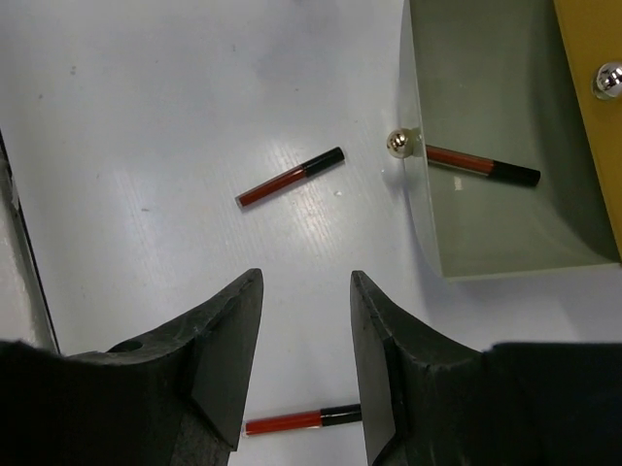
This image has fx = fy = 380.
How far sideways must you move the gripper to be aligned with the drawer at [487, 89]?

Right by 148 millimeters.

How far is the drawer at [487, 89] in front of your fingers, counting only the gripper's forward direction?

Approx. 222 millimeters.

